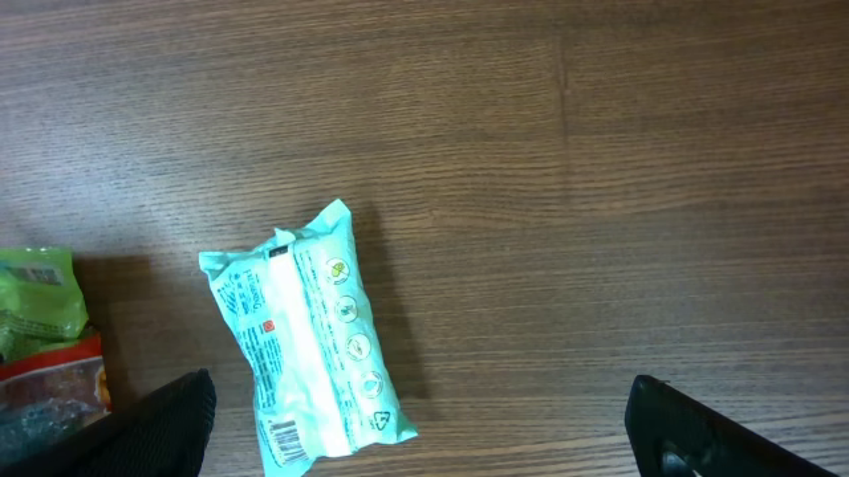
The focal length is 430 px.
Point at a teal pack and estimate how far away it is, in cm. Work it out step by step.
Pixel: (287, 285)
Endpoints: (246, 360), (372, 321)
Apparent size = sqrt((372 - 246)^2 + (360 - 321)^2) = 132 px
True size ≈ 6.5 cm
Distance from the camera = focal length * true size / apparent size = 430 * 6.5 / 132 = 21.2 cm
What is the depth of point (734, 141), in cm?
23.1
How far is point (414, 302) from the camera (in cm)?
23.4
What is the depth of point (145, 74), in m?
0.24
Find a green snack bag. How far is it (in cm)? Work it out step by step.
Pixel: (43, 305)
Endpoints: (43, 248), (43, 350)
Apparent size = 350 - 248 = 102 px
True size ≈ 5.4 cm
Distance from the camera = focal length * true size / apparent size = 430 * 5.4 / 102 = 22.8 cm
